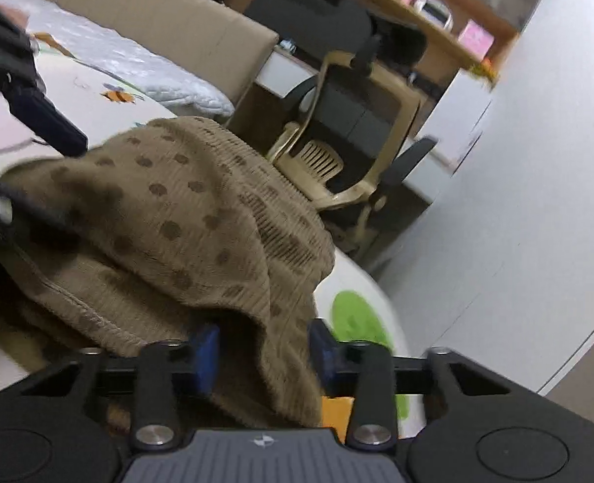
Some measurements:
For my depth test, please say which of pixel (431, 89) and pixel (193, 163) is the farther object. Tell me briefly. Between pixel (431, 89) and pixel (193, 163), the one lying at greater depth is pixel (431, 89).
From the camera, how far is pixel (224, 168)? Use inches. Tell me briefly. Measured from the camera, pixel (224, 168) is 7.5 inches away.
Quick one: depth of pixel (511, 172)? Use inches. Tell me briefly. Relative to the camera, pixel (511, 172) sits at a depth of 38.3 inches.
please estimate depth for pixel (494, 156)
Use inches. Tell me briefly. The camera is separated from pixel (494, 156) by 45.5 inches.
